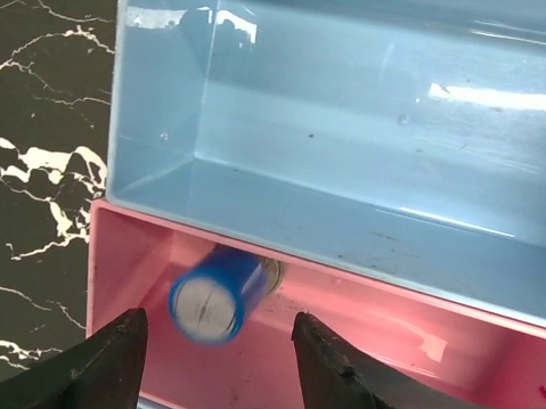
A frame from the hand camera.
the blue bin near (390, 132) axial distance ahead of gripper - 6 centimeters
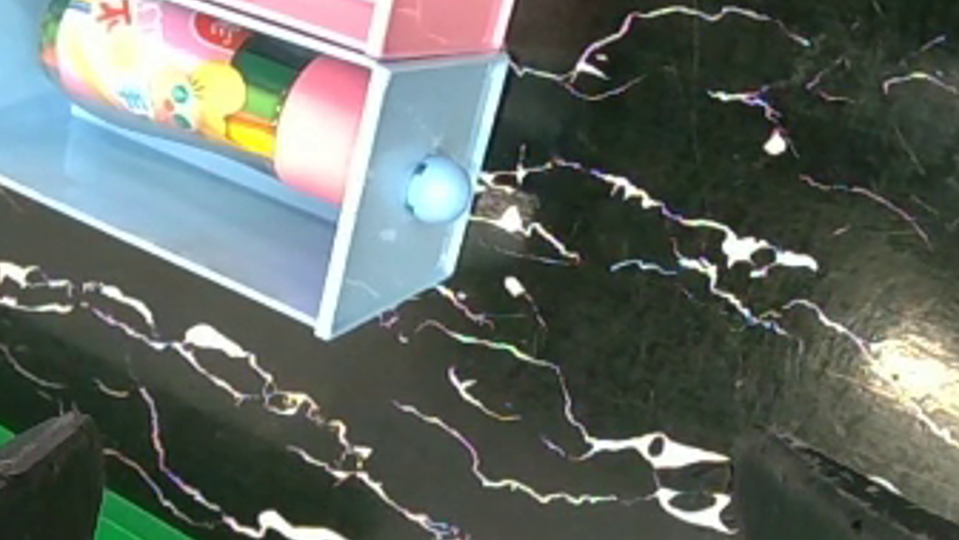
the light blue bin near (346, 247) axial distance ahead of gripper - 12 centimeters
